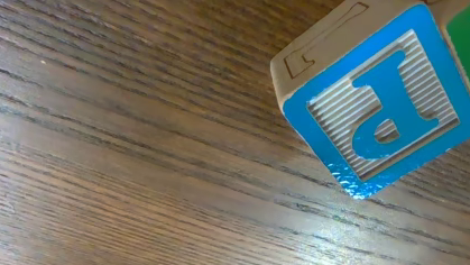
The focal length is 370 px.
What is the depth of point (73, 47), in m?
0.091
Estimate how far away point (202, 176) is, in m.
0.112
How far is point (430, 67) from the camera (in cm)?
6.4
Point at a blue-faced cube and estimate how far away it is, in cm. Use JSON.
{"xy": [376, 101], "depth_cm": 6.7}
